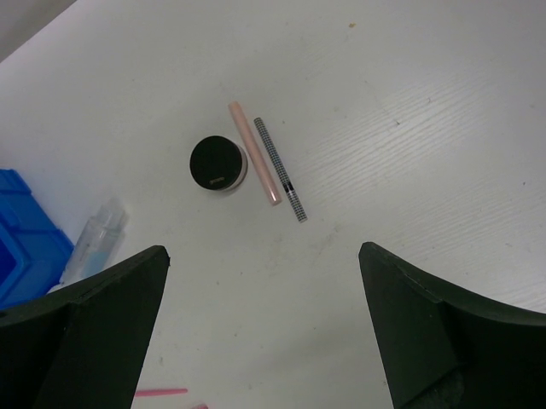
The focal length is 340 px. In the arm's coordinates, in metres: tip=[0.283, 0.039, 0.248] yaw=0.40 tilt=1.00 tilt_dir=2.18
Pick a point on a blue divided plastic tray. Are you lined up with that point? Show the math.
Blue divided plastic tray: at (35, 249)
Where the gripper would land if lowered straight down: (335, 243)
Error right in the picture: about -0.354 m
Error up in the picture: about -0.005 m
Picture right, in the arm's axes = (cos(yaw), sin(yaw)) = (cos(0.40), sin(0.40)) = (0.921, 0.389)
Picture up, in the arm's axes = (-sin(yaw), cos(yaw)) = (-0.389, 0.921)
Move = error right * picture right + error up * picture up = -0.354 * (0.921, 0.389) + (-0.005) * (-0.389, 0.921) = (-0.324, -0.142) m
New position = tip + move = (0.283, 0.039) + (-0.324, -0.142) = (-0.041, -0.103) m
Length of the move = sqrt((-0.324)^2 + (-0.142)^2) = 0.354 m
Lined up (within 0.02 m)? 0.354 >= 0.02, so no
